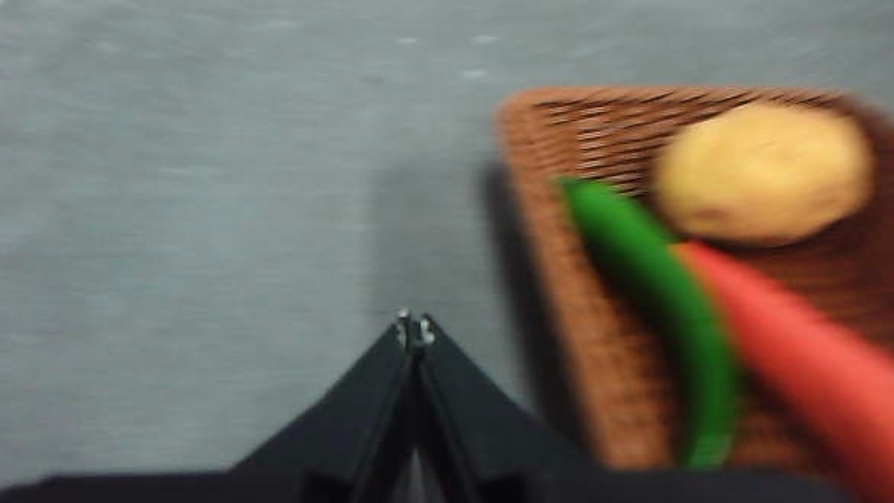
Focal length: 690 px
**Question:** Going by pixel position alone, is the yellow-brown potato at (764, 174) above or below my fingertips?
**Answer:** Above

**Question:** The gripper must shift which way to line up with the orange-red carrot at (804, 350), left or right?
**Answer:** Right

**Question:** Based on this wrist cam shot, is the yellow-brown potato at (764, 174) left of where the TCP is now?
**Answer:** No

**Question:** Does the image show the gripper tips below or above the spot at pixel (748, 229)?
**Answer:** Below

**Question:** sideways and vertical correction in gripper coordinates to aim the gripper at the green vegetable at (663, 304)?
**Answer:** Right 9.4 centimeters; down 6.0 centimeters

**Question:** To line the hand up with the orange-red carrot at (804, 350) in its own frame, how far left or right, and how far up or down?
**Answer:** Right 13.4 centimeters; down 6.4 centimeters

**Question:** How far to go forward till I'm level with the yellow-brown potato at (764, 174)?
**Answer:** 17.5 centimeters

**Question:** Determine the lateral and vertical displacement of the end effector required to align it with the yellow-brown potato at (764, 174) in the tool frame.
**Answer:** Right 14.6 centimeters; down 2.3 centimeters

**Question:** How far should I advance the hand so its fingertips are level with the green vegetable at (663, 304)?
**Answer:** 13.0 centimeters

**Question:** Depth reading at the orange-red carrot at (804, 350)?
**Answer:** 24.3 centimeters

